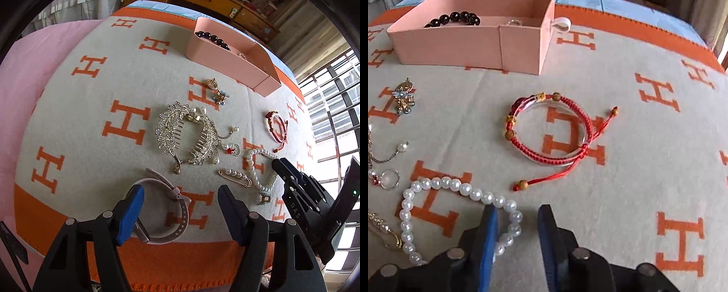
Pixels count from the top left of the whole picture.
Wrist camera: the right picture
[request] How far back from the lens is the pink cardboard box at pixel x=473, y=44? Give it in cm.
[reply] Maybe 18.1 centimeters.
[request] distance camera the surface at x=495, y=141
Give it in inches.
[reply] It's about 6.1 inches away.
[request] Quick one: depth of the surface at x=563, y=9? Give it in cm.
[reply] The depth is 30.3 centimeters.
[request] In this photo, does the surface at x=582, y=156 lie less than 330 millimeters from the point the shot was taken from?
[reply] Yes
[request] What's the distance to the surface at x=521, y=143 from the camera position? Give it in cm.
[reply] Roughly 14.8 centimeters.
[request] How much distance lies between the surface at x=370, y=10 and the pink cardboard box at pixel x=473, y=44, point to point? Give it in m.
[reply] About 1.466 meters.
